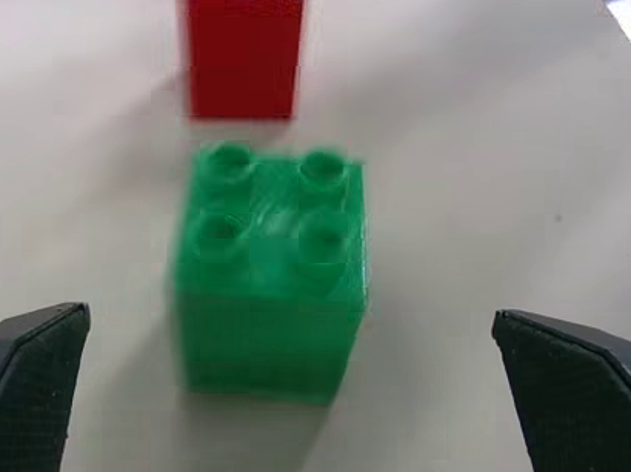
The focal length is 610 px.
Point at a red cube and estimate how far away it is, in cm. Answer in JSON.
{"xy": [242, 26], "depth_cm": 17.7}
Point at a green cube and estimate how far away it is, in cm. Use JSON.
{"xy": [273, 289], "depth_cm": 11.0}
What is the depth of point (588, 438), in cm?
7.6
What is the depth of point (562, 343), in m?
0.08
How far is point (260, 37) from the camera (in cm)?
17.9
